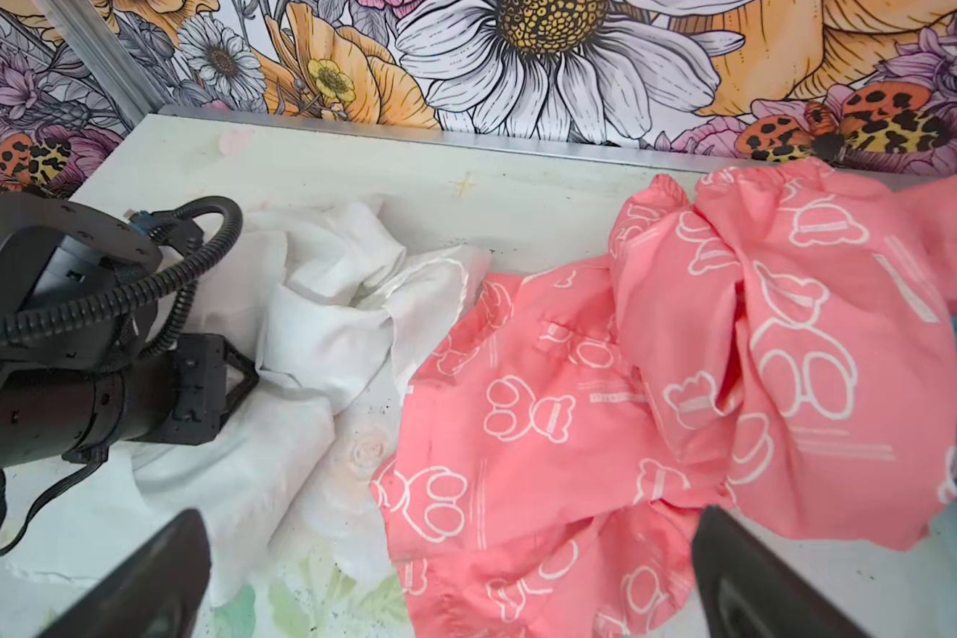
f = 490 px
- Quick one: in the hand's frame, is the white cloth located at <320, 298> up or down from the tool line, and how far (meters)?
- 0.12 m down
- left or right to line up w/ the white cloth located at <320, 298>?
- left
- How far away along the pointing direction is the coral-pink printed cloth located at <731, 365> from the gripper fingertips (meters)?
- approx. 0.12 m
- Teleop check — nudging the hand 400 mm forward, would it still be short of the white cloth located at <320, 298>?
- no
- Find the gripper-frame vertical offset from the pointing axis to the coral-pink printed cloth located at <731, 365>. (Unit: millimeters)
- 55 mm down
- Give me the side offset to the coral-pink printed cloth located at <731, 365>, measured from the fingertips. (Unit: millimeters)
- 132 mm right
